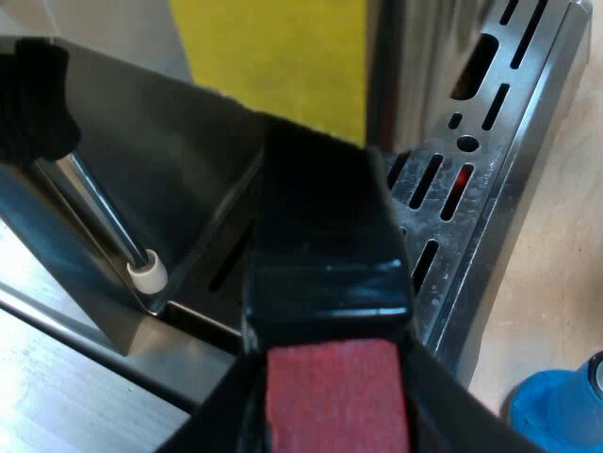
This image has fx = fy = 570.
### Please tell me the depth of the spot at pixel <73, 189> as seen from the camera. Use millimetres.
Estimated at 174 millimetres.

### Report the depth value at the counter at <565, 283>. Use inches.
About 12.2 inches from the camera.

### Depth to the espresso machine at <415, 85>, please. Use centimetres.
6.6 centimetres from the camera.

